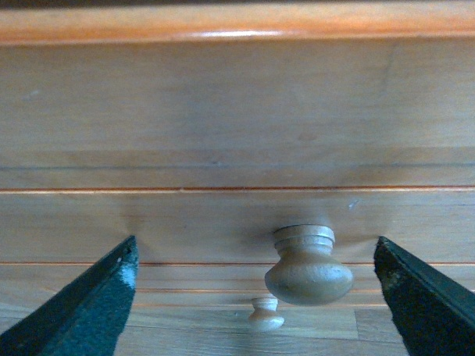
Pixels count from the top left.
how far is the hand from the knob seen at (307, 277) at the finger tips
No need to be exact. Don't use digits. -> two centimetres
